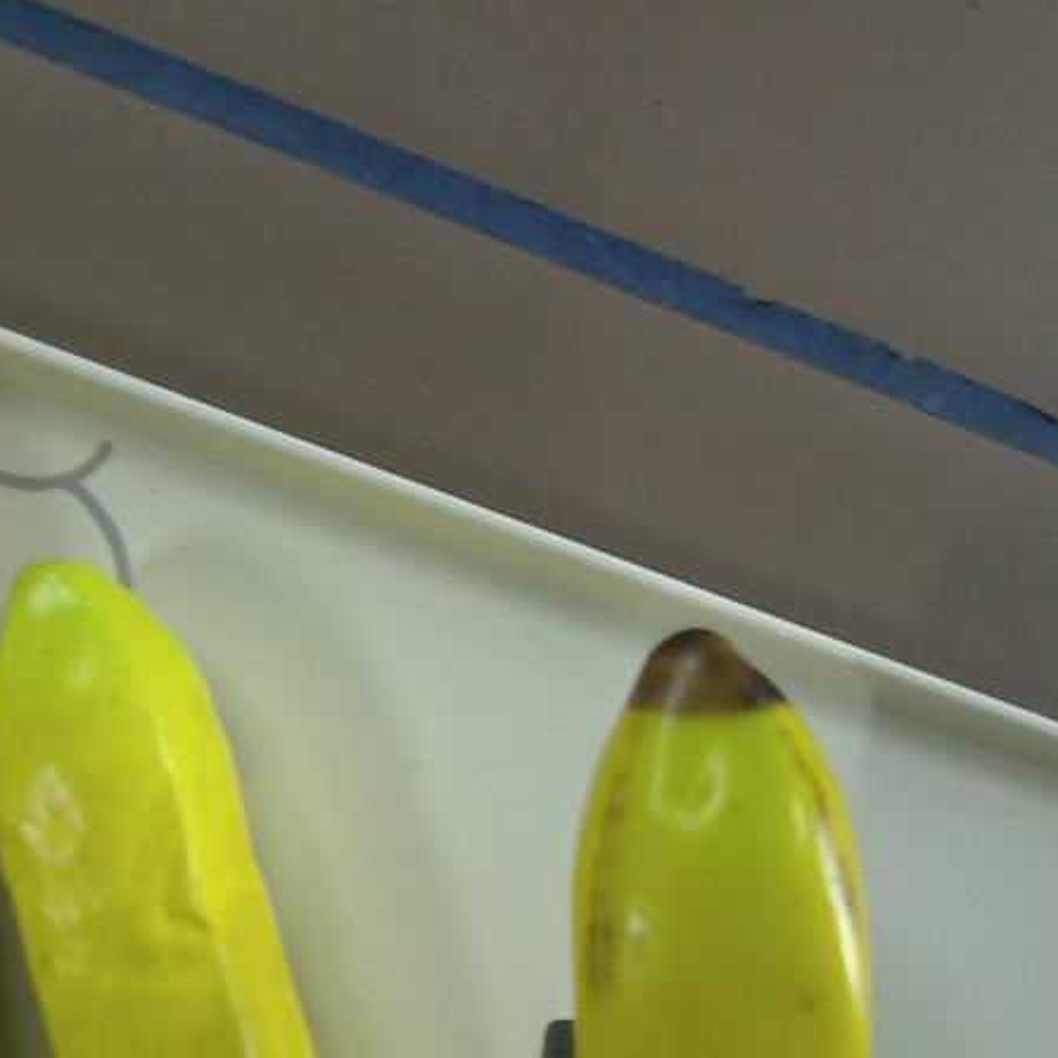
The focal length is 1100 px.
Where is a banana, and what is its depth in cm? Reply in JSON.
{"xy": [722, 945], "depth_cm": 12.2}
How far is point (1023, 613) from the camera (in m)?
0.21
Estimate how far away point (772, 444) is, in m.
0.21
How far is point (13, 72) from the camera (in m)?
0.20
